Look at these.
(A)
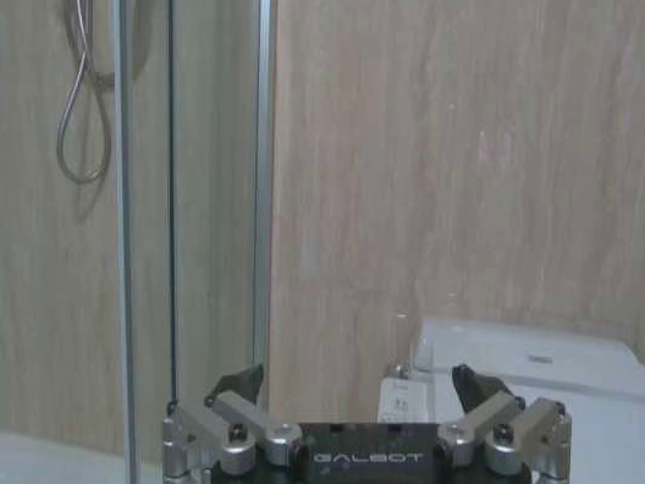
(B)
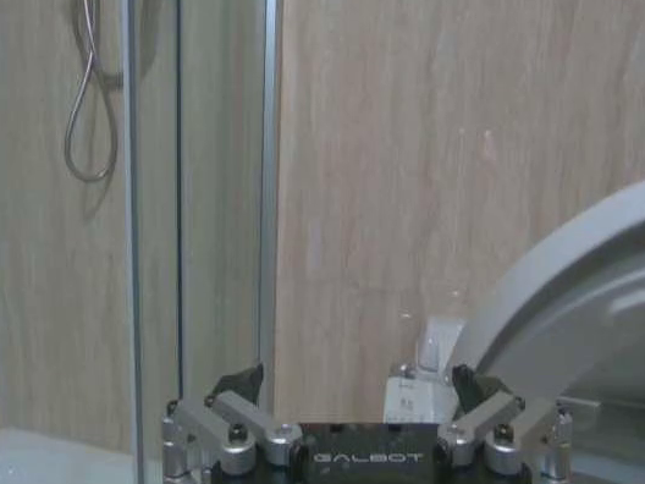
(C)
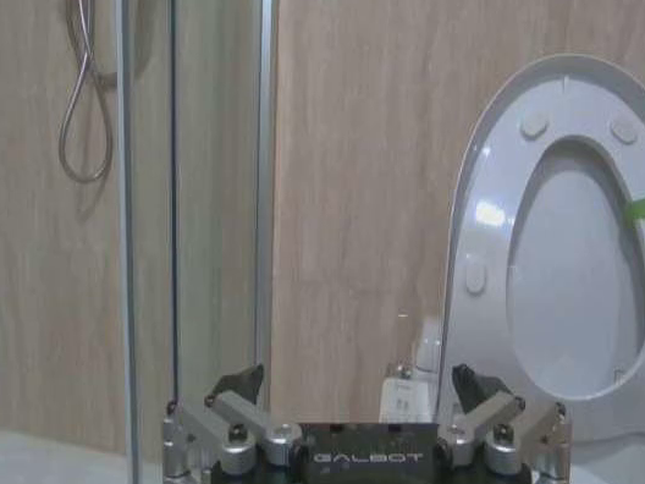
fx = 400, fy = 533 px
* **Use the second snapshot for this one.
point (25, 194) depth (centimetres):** 112.1
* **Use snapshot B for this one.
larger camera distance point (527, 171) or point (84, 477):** point (84, 477)
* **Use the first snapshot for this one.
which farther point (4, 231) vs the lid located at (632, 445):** point (4, 231)
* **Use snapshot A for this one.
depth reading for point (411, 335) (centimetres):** 91.7
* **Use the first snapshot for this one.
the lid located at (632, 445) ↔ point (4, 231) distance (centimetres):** 147.5
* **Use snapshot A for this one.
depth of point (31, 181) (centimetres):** 110.0
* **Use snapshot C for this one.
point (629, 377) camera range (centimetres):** 51.8
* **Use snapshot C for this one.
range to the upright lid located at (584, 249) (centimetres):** 61.0
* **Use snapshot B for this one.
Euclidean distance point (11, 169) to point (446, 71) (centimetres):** 116.7
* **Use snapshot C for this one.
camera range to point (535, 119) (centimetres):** 61.0
